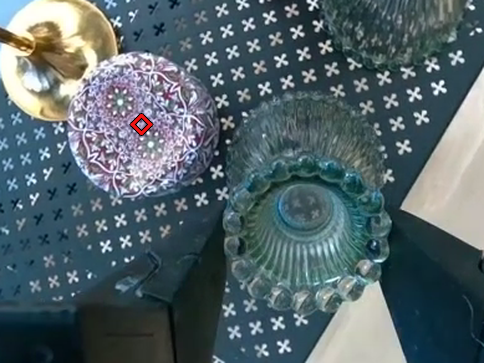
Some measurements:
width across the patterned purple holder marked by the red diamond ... 0.061m
